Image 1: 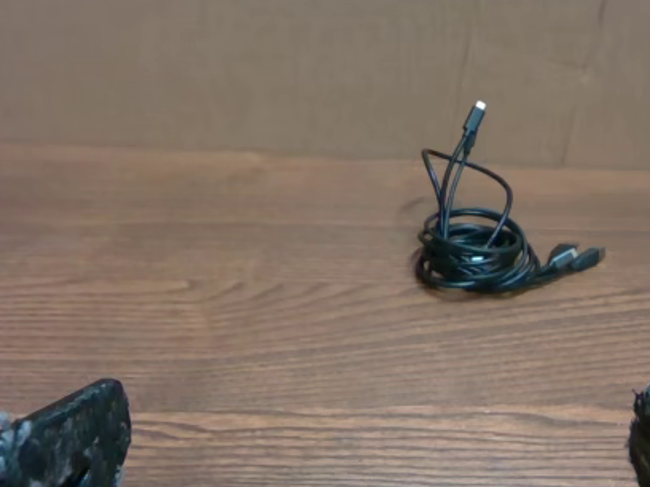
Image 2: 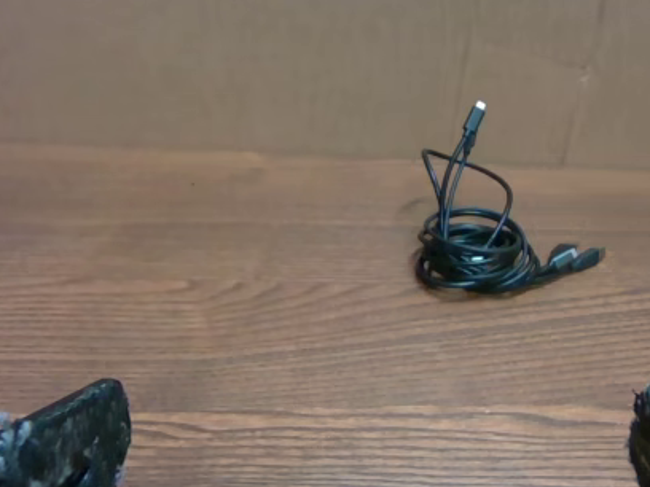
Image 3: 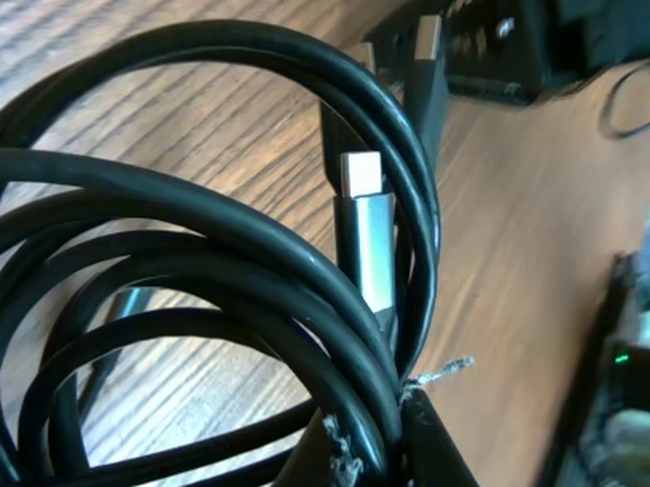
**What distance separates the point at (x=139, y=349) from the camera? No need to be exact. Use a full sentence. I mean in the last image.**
From where the picture was taken, the point at (x=139, y=349) is about 193mm away.

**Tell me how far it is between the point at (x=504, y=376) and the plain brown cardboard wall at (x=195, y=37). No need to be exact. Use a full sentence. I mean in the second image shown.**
The point at (x=504, y=376) and the plain brown cardboard wall at (x=195, y=37) are 454mm apart.

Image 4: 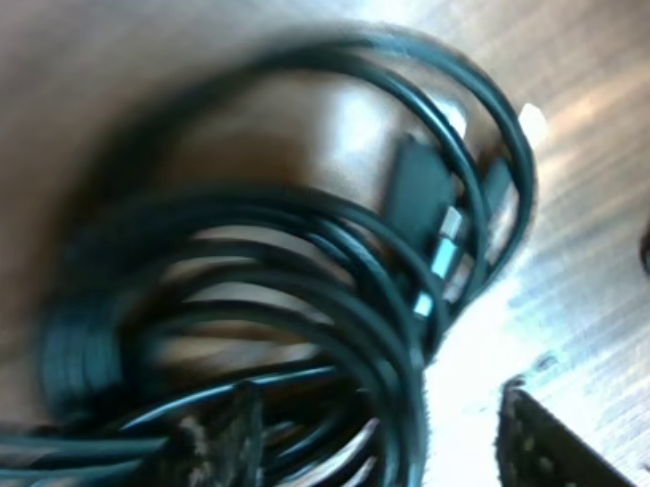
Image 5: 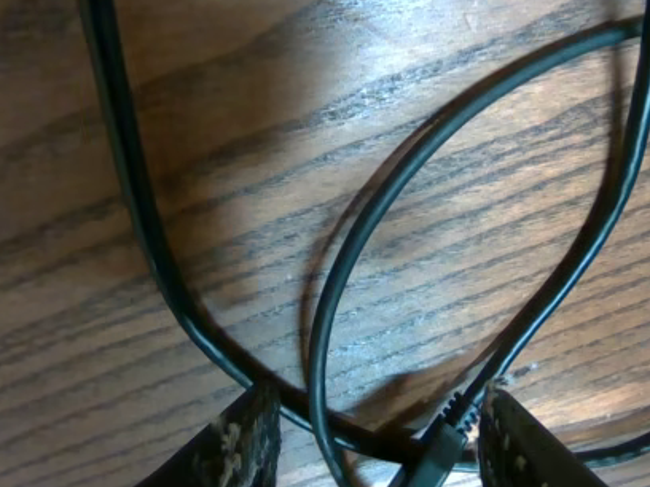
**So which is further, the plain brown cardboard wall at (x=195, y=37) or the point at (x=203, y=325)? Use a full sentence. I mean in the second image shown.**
Of the pair the plain brown cardboard wall at (x=195, y=37) and the point at (x=203, y=325), the one farther out is the plain brown cardboard wall at (x=195, y=37).

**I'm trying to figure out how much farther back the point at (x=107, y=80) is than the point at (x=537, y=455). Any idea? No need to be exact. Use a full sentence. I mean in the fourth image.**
From the camera, the point at (x=107, y=80) is more distant than the point at (x=537, y=455) by 49mm.

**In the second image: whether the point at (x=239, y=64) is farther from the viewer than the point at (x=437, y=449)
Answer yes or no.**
Yes.

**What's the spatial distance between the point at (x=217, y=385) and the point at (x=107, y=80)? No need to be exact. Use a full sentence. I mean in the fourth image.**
The real-world distance between the point at (x=217, y=385) and the point at (x=107, y=80) is approximately 81mm.

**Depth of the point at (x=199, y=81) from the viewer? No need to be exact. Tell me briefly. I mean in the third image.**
The camera depth at the point at (x=199, y=81) is 206mm.

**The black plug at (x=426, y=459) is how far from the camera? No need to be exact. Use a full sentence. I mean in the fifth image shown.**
The black plug at (x=426, y=459) appears at a camera distance of 127mm.

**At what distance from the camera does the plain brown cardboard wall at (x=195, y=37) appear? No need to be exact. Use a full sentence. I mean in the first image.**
The camera is separated from the plain brown cardboard wall at (x=195, y=37) by 554mm.

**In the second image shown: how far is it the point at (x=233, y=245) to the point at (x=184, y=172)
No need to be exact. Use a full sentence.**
The segment joining the point at (x=233, y=245) and the point at (x=184, y=172) has a length of 156mm.

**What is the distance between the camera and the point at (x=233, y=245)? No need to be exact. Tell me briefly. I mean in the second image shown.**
Measured from the camera, the point at (x=233, y=245) is 448mm away.

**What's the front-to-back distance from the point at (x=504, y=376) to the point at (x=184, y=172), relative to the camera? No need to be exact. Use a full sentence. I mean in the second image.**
Along the optical axis, the point at (x=184, y=172) is offset behind the point at (x=504, y=376) by 239mm.

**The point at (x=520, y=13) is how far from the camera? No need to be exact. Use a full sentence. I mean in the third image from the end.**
Along the camera's viewing axis, the point at (x=520, y=13) is 195mm out.

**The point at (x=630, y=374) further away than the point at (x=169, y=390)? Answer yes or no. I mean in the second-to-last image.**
Yes.

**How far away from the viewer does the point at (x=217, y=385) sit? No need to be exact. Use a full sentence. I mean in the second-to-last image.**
The estimated depth of the point at (x=217, y=385) from the camera is 145mm.

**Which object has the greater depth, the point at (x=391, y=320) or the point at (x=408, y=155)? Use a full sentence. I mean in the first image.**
Between the point at (x=391, y=320) and the point at (x=408, y=155), the more distant from the lens is the point at (x=408, y=155).

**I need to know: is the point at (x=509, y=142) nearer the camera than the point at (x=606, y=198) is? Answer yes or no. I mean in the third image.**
Yes.

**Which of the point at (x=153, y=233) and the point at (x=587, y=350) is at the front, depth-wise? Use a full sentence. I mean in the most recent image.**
Looking at the point at (x=153, y=233) and the point at (x=587, y=350), the camera sits closer to the point at (x=153, y=233).

